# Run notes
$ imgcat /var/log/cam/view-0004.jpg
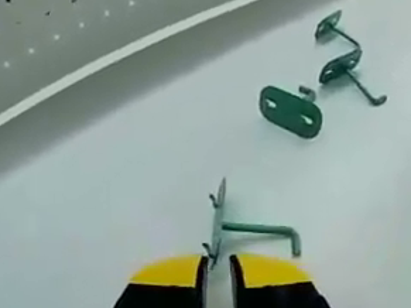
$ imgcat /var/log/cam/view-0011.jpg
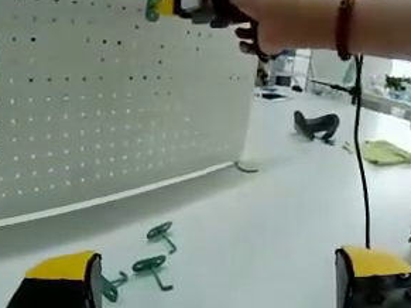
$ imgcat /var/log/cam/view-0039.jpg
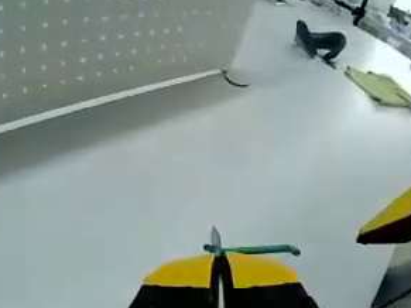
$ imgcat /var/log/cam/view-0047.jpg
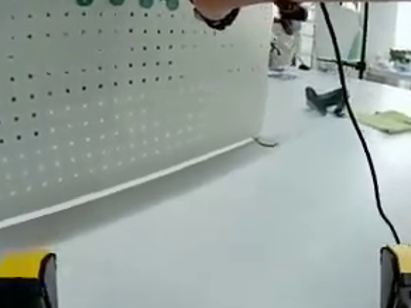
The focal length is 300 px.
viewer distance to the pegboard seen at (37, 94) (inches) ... 13.4
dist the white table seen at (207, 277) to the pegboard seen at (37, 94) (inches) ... 12.2
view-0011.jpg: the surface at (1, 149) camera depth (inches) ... 12.8
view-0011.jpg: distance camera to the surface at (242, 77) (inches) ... 24.2
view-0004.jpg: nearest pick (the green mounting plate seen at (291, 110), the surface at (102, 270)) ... surface at (102, 270)
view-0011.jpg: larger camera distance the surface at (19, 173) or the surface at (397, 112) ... surface at (397, 112)
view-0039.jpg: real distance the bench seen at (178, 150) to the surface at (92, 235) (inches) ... 6.3
